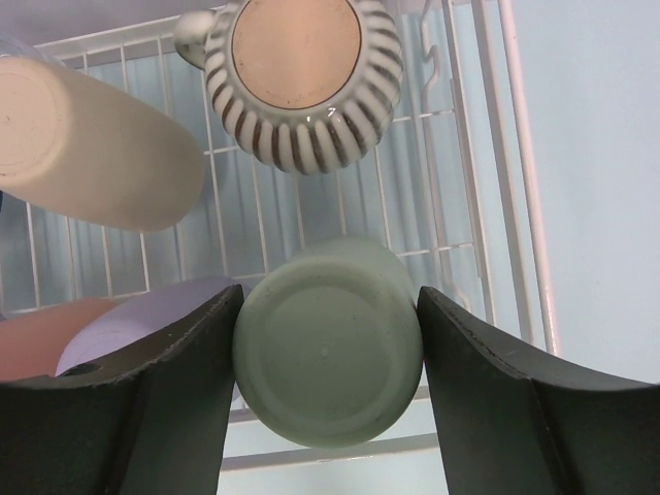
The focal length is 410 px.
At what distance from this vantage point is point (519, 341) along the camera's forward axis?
0.09m

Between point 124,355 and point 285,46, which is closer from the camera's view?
point 124,355

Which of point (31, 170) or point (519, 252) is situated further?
point (519, 252)

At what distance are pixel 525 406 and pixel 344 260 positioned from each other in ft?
0.20

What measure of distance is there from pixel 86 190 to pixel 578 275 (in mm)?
303

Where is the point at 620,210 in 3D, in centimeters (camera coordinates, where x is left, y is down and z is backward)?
(-20.0, -2.7, -28.0)

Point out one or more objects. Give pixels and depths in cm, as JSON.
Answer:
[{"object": "pale green cup", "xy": [328, 357], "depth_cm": 11.5}, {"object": "ribbed beige mug", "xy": [298, 77], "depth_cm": 17.7}, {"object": "tan cup", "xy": [94, 154], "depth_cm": 16.8}]

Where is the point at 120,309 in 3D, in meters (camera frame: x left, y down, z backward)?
(0.087, 0.024, -0.162)

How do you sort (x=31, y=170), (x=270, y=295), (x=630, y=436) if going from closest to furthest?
(x=630, y=436)
(x=270, y=295)
(x=31, y=170)

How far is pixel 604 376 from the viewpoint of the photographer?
0.07m

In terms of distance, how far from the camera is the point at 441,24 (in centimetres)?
28.3

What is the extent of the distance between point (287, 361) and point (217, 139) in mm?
223

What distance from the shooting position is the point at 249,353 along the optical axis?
11.8cm

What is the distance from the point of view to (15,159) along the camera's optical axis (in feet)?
0.51

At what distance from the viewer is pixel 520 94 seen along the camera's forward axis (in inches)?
5.99

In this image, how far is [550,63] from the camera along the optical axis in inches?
11.24

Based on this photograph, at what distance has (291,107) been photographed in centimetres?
17.8

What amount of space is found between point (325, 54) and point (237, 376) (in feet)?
0.45
